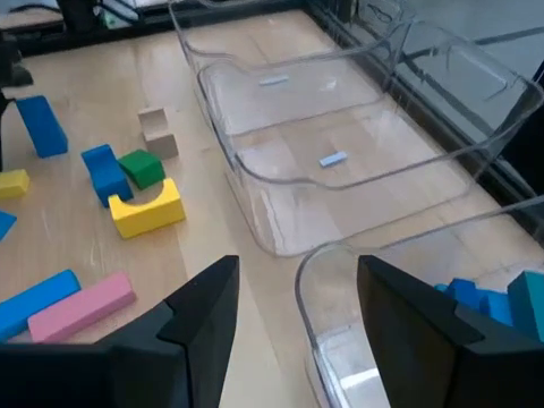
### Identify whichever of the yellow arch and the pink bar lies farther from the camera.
The yellow arch.

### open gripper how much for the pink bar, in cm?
Approx. 2.6 centimeters.

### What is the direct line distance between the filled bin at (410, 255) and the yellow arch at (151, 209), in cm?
Approx. 22.9 centimeters.

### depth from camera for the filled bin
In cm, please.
Approx. 31.7 centimeters.

